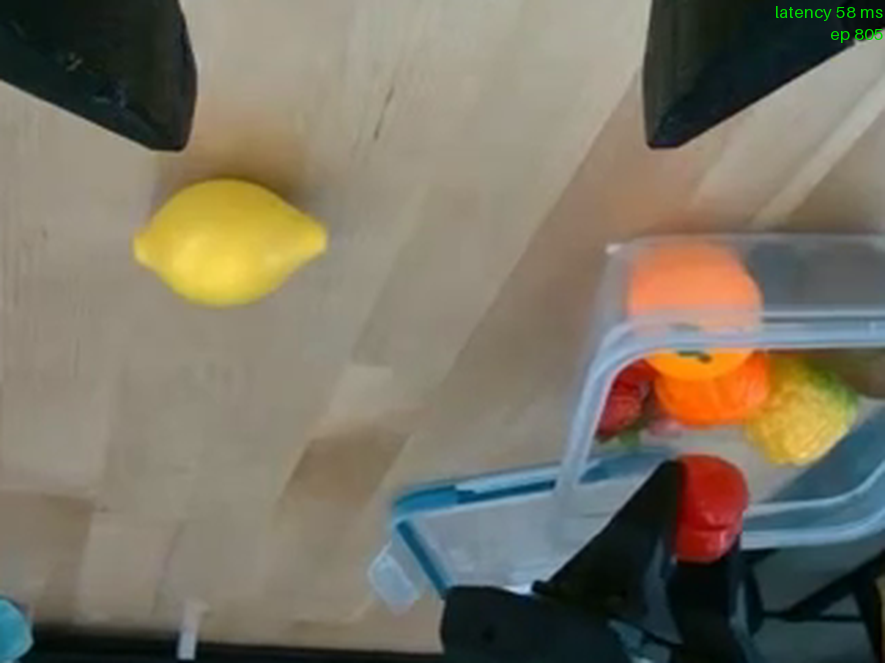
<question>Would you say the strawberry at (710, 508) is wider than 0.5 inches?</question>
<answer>Yep.</answer>
